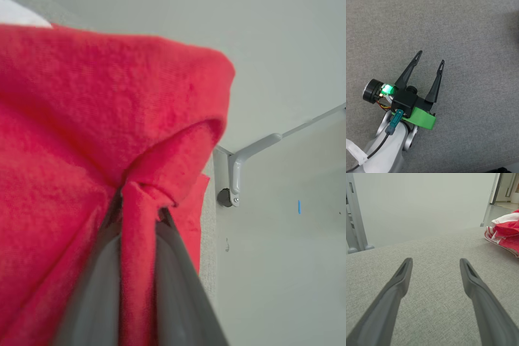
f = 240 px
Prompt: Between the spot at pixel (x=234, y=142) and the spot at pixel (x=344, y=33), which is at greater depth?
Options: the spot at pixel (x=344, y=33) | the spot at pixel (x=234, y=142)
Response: the spot at pixel (x=234, y=142)

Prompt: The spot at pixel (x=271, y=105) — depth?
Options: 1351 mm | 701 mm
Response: 701 mm

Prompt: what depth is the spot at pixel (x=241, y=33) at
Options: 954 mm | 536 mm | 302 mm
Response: 536 mm

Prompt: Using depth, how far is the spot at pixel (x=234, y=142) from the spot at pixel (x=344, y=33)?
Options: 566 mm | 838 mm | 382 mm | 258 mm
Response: 382 mm

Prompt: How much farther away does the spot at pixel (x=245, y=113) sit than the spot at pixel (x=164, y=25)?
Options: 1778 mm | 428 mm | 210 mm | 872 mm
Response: 210 mm

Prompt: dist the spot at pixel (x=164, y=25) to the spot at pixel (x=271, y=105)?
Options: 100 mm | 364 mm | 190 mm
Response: 364 mm

